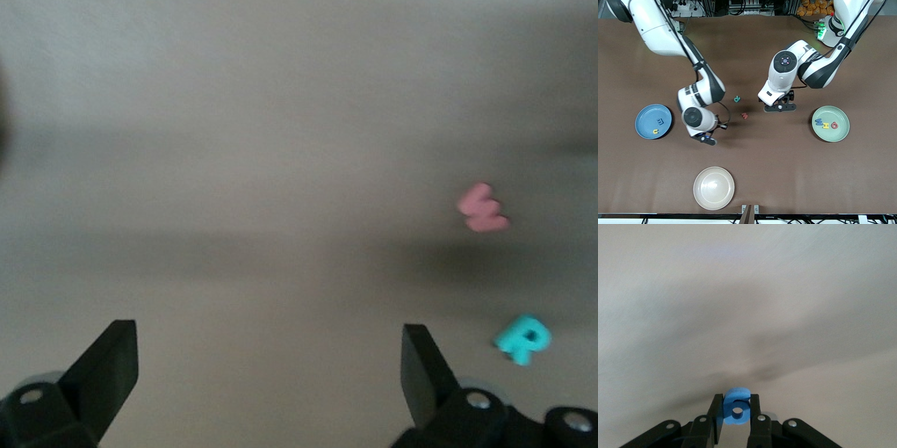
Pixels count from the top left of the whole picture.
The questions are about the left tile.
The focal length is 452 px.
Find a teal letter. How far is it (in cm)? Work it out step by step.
Location: (524, 337)
Endpoints: (507, 355), (541, 323)
Apparent size = sqrt((541 - 507)^2 + (355 - 323)^2) = 47 px
True size: about 3.4 cm
Depth = focal length * true size / apparent size = 452 * 3.4 / 47 = 32.7 cm
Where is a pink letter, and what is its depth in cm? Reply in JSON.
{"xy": [483, 209], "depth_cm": 32.0}
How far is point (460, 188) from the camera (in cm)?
31.9
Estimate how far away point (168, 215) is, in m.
0.33
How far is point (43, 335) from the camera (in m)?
0.35
